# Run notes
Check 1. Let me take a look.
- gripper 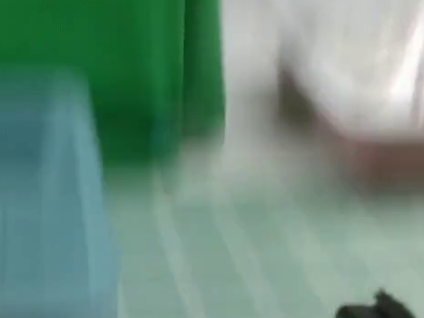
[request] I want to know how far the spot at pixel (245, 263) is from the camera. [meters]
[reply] 0.404 m
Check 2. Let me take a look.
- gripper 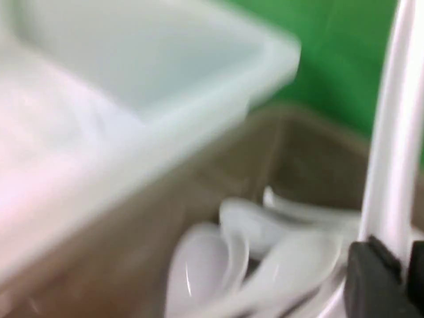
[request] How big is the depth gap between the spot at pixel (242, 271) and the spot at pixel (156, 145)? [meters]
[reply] 0.063 m
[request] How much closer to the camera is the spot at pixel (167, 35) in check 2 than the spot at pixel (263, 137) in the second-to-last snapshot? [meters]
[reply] 0.145 m
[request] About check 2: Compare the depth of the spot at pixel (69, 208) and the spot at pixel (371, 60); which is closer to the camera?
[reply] the spot at pixel (69, 208)
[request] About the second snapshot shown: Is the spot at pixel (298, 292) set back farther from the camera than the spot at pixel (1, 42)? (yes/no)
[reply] no
